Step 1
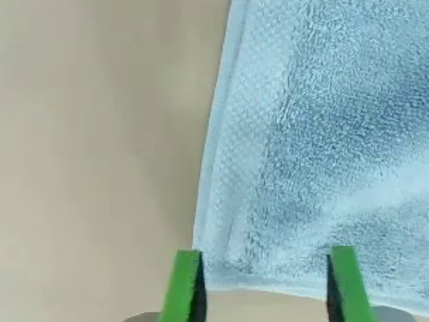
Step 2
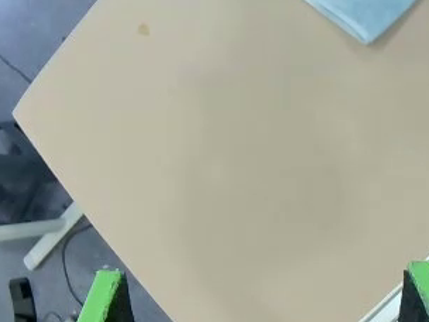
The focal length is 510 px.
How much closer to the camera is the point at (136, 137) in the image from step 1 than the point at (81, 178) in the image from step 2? 0.560 meters
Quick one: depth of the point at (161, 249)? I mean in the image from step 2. 0.708 meters
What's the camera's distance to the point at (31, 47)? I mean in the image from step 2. 1.915 meters
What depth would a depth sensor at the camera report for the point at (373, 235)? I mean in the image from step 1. 0.201 meters
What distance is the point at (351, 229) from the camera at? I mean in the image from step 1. 0.201 meters
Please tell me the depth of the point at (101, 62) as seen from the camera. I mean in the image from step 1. 0.194 meters
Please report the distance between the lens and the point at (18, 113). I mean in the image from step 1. 0.206 meters
